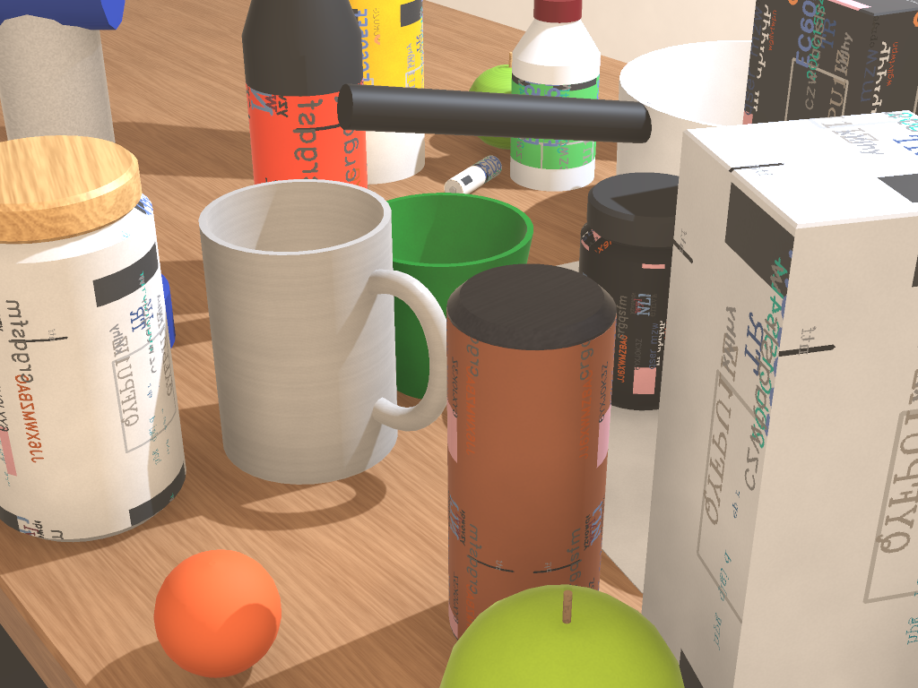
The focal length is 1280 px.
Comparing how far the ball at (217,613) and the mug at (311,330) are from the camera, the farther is the mug.
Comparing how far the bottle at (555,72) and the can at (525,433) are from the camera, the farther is the bottle.
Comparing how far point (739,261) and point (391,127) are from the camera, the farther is point (391,127).
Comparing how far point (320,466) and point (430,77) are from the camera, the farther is point (430,77).
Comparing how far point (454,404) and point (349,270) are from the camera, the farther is point (349,270).
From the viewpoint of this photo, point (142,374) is 484 millimeters away.
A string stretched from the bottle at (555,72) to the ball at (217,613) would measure 469 millimeters.
